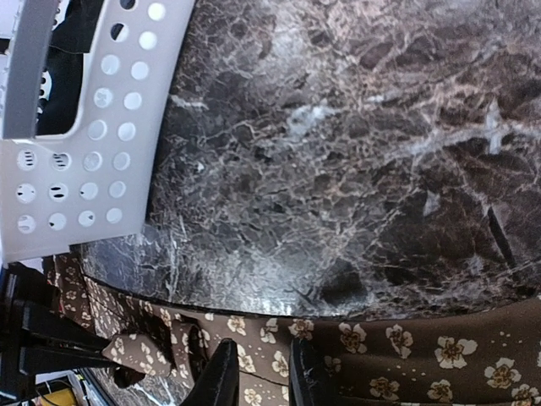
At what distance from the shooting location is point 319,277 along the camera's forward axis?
9.1 cm

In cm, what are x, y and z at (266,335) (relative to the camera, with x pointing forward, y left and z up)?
(10.3, -0.2, -5.0)

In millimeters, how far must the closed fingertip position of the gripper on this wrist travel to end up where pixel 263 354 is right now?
14

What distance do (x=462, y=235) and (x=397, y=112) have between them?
1.47 inches

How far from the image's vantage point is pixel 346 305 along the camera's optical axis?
85 millimetres

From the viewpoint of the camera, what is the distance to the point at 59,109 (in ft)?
0.81

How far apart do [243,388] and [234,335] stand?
1.14 inches

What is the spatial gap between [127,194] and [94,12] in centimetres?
22.2

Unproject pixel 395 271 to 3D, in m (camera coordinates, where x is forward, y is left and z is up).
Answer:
(0.075, -0.038, -0.019)

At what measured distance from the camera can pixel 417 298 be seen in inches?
2.78

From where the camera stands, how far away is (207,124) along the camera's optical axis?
0.12 m

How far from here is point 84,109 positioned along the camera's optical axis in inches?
3.99

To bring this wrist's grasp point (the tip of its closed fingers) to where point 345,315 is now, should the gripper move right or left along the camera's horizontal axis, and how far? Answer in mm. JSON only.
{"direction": "right", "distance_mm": 26}

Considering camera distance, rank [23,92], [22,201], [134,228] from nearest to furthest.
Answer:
1. [23,92]
2. [22,201]
3. [134,228]

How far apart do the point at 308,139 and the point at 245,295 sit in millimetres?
66

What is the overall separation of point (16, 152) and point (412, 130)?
0.459 feet

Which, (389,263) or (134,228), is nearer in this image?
(389,263)

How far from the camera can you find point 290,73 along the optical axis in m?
0.09

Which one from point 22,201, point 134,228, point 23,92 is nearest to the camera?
point 23,92

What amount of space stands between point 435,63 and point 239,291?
107 mm

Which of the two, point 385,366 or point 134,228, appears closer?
point 385,366

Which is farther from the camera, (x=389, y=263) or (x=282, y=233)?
(x=282, y=233)

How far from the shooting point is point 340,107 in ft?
0.27

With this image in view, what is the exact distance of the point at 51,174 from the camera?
0.10 meters

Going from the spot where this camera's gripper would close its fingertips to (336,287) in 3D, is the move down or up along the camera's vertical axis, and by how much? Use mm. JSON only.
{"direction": "up", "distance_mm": 25}

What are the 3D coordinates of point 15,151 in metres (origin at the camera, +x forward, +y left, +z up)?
(0.085, 0.099, 0.021)

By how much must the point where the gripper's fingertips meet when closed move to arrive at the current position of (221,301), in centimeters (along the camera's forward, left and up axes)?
(3.0, 1.9, 0.8)
